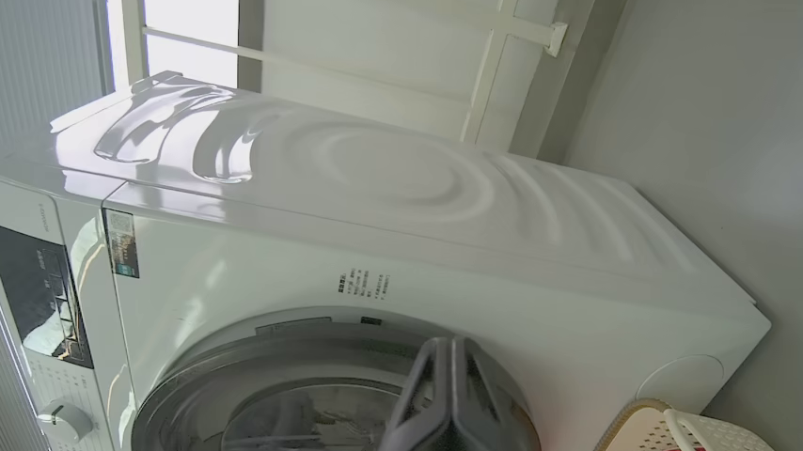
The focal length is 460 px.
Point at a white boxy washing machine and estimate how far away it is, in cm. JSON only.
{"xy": [242, 238], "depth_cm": 40.8}
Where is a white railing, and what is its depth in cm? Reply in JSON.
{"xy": [496, 20], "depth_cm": 108.5}
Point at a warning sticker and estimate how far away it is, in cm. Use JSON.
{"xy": [120, 222], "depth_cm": 39.7}
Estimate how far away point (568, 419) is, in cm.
56.2
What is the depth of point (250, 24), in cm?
114.8
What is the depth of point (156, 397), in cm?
43.9
